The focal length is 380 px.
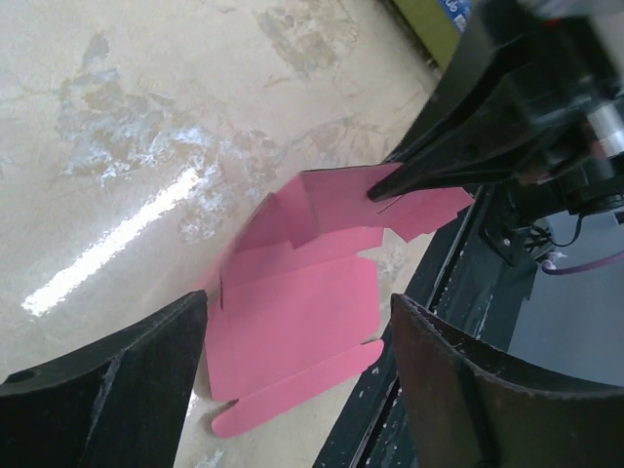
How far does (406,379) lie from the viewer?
11.7 cm

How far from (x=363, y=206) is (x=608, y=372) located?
52.4cm

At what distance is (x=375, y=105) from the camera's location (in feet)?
1.425

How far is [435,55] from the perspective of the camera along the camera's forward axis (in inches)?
19.24

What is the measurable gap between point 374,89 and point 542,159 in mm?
305

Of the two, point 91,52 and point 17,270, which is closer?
point 17,270

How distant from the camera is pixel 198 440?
0.809 feet

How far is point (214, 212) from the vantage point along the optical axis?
295 millimetres

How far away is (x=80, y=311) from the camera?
230mm

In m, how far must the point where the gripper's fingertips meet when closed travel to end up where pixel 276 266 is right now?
0.151

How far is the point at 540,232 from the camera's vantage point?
0.535 meters

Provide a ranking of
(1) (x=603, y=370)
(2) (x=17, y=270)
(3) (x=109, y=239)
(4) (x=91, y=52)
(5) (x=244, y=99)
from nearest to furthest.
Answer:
(2) (x=17, y=270) < (3) (x=109, y=239) < (4) (x=91, y=52) < (5) (x=244, y=99) < (1) (x=603, y=370)

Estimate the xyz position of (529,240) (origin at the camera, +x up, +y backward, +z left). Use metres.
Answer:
(-0.004, -0.519, -0.291)

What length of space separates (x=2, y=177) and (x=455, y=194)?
0.287m

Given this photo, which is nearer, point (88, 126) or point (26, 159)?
point (26, 159)

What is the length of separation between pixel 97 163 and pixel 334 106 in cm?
23.5

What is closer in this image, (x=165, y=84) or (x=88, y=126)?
(x=88, y=126)

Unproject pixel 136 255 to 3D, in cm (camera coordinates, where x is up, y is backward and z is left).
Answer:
(-1.3, -25.6, 12.3)

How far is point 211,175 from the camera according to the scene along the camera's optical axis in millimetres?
301

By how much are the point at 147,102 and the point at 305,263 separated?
175 millimetres

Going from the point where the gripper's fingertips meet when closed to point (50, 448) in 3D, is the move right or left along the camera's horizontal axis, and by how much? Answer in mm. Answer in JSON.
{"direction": "left", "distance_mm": 34}

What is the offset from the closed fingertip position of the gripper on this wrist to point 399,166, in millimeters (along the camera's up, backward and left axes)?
(62, -56, -52)

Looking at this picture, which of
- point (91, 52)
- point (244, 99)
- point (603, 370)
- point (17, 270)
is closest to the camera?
point (17, 270)

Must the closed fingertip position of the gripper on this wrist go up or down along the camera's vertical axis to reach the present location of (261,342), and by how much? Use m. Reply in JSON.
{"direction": "down", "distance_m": 0.054}

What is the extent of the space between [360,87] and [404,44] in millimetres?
130

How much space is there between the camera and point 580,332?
52.7 cm

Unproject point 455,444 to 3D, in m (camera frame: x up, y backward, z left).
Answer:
(-0.042, -0.077, -0.028)
